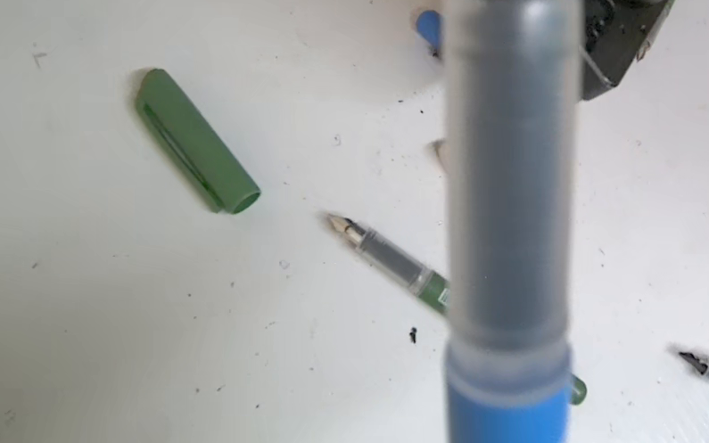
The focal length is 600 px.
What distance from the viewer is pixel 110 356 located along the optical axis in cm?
22.4

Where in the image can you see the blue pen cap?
(428, 23)

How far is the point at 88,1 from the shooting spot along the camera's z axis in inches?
10.26

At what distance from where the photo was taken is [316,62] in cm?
26.8

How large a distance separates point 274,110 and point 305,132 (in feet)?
0.049

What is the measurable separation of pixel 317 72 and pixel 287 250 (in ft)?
0.246

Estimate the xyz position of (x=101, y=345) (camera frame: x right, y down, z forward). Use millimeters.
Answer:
(-78, 37, 225)

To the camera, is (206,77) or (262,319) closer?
(262,319)

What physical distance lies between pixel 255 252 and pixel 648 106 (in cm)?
21.1

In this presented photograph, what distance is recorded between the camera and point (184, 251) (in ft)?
0.779

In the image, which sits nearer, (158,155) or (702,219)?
(158,155)

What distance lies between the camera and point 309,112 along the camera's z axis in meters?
0.261

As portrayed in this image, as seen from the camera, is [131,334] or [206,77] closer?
[131,334]

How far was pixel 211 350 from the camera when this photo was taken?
22.9cm

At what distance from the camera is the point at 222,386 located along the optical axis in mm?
226

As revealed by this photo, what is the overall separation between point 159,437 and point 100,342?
3.5 centimetres

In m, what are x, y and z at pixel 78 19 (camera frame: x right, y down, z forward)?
(-0.100, -0.074, 0.258)

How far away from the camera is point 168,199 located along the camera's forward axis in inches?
9.54
